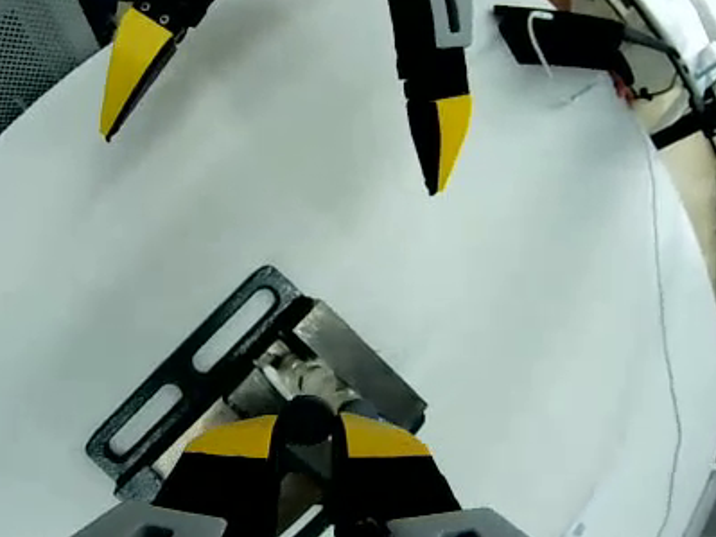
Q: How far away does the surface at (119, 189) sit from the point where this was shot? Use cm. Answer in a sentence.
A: The z-distance from the camera to the surface at (119, 189) is 17.8 centimeters.
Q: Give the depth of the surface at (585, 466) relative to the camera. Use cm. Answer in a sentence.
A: Relative to the camera, the surface at (585, 466) sits at a depth of 29.1 centimeters.
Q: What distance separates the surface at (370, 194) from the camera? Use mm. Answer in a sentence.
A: The range from the camera to the surface at (370, 194) is 234 millimeters.
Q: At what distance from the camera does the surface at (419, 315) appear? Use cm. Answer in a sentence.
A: The distance between the lens and the surface at (419, 315) is 23.6 centimeters.
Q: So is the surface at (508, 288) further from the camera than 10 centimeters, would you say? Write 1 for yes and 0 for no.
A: 1
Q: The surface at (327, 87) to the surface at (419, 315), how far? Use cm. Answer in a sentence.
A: The distance of the surface at (327, 87) from the surface at (419, 315) is about 16.0 centimeters.
